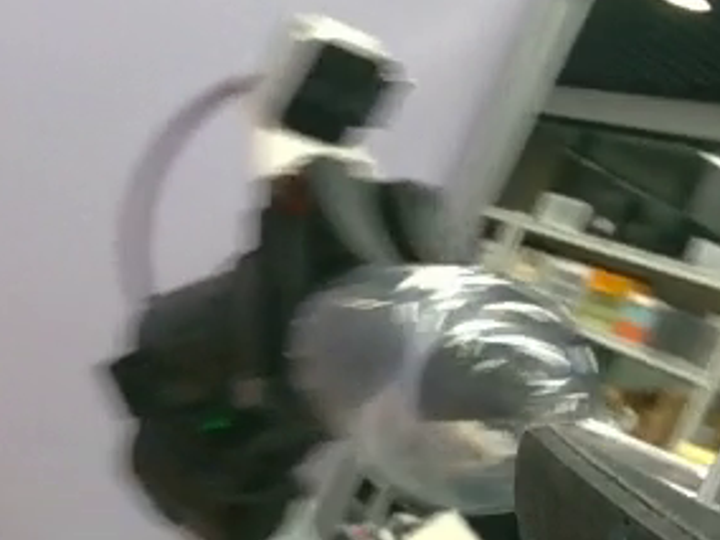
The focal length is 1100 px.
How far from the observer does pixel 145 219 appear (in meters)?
0.82

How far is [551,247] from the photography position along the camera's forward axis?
5.09 m

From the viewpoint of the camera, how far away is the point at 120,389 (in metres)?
0.50

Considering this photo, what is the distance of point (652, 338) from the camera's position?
4644 mm

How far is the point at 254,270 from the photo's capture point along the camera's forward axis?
405mm

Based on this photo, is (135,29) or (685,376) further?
(685,376)

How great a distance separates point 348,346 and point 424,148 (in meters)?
0.59

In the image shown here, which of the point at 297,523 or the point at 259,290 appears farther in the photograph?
the point at 297,523

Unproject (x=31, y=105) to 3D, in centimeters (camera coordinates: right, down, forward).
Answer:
(-23.5, -11.8, 75.8)

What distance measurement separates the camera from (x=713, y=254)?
4.61m

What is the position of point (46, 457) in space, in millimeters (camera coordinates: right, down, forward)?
(-246, 147, 831)

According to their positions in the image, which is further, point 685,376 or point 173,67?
point 685,376

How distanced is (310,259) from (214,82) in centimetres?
45.7

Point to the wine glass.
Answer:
(437, 386)

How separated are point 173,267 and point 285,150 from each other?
42.6 centimetres

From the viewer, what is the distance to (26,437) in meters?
0.82

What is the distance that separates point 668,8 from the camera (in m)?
4.37

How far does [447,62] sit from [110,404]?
0.39 m
